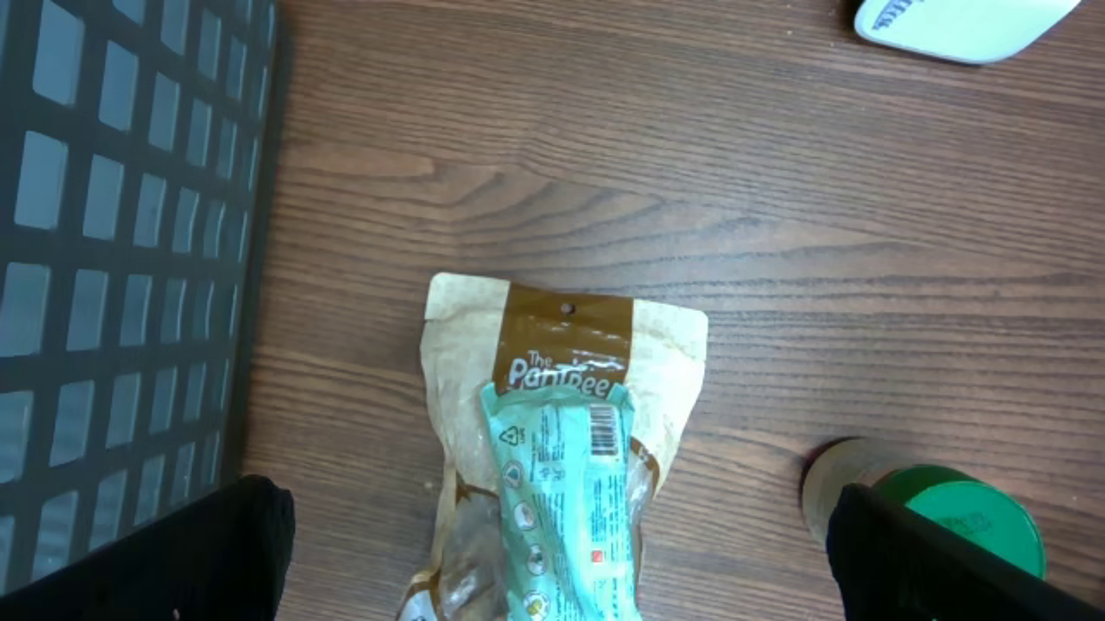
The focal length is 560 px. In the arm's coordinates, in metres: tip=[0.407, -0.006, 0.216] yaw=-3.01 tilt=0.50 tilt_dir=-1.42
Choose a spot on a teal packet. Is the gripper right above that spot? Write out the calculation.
Teal packet: at (558, 428)
Where the gripper would land: (554, 395)
Error right in the picture ≈ 0.002 m
Error up in the picture ≈ -0.015 m
Picture right, in the arm's axes = (cos(yaw), sin(yaw)) = (cos(-3.01), sin(-3.01)) = (-0.991, -0.131)
Picture up, in the arm's axes = (-sin(yaw), cos(yaw)) = (0.131, -0.991)
Move = error right × picture right + error up × picture up = 0.002 × (-0.991, -0.131) + (-0.015) × (0.131, -0.991) = (-0.004, 0.015) m
New position = tip + move = (0.407, -0.006) + (-0.004, 0.015) = (0.403, 0.009) m
Length of the move = √((-0.004)² + 0.015²) = 0.016 m
Lined up (within 0.02 m)? 0.016 < 0.02, so yes
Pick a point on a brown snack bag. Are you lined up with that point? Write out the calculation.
Brown snack bag: at (524, 337)
Where the gripper would land: (554, 395)
Error right in the picture ≈ -0.017 m
Error up in the picture ≈ 0.027 m
Picture right, in the arm's axes = (cos(yaw), sin(yaw)) = (cos(-3.01), sin(-3.01)) = (-0.991, -0.131)
Picture up, in the arm's axes = (-sin(yaw), cos(yaw)) = (0.131, -0.991)
Move = error right × picture right + error up × picture up = -0.017 × (-0.991, -0.131) + 0.027 × (0.131, -0.991) = (0.020, -0.025) m
New position = tip + move = (0.407, -0.006) + (0.020, -0.025) = (0.427, -0.031) m
Length of the move = √(0.020² + (-0.025)²) = 0.032 m
Lined up (within 0.02 m)? 0.032 ≥ 0.02, so no
